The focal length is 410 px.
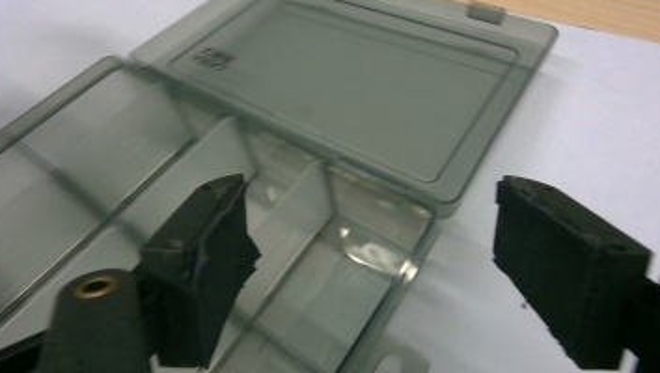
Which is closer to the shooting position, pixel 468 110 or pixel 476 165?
pixel 476 165

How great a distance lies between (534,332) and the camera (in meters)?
0.15

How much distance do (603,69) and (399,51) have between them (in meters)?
0.12

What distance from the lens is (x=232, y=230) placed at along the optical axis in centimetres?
8.7

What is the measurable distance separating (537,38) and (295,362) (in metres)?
0.23

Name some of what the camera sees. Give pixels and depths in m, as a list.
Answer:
- lid (362, 68): 0.249 m

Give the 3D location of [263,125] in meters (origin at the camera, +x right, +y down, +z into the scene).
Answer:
(-0.029, -0.026, 0.177)

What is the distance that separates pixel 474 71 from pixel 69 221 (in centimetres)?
22.6

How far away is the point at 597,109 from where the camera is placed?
20.6cm

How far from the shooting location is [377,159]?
0.677ft

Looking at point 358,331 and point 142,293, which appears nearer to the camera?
point 142,293

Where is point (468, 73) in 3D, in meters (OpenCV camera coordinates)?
(0.081, -0.066, 0.234)

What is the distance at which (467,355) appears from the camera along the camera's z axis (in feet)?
0.50

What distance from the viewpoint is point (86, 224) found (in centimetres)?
19.6

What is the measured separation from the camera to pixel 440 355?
15.2cm

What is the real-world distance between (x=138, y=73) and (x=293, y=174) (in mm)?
98

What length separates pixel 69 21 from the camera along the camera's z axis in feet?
1.07

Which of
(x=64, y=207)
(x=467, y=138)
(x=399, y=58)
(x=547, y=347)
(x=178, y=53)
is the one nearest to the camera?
(x=547, y=347)
